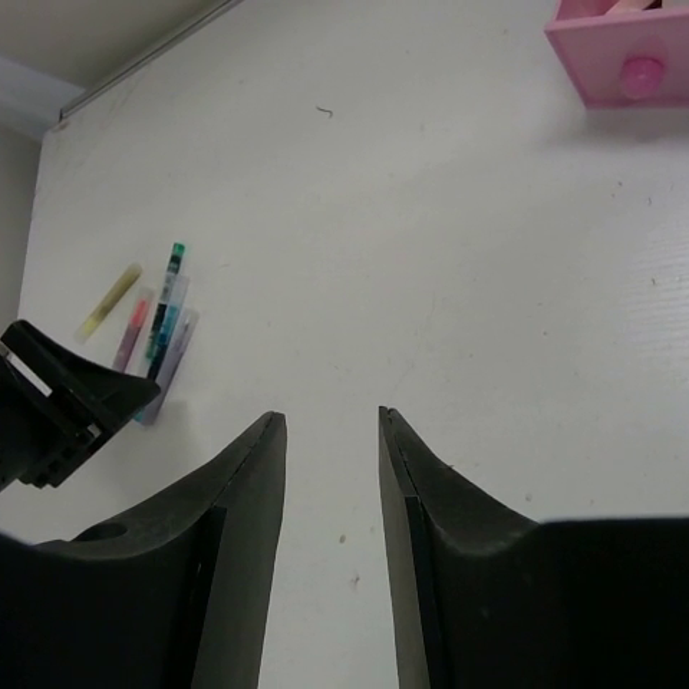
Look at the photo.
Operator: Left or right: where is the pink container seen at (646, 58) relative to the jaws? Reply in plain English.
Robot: Confirmed: right.
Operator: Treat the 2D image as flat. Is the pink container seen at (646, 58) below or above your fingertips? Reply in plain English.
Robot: The pink container seen at (646, 58) appears above the fingertips in the 2D image.
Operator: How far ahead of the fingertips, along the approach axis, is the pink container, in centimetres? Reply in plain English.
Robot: Close to 19.3 cm.
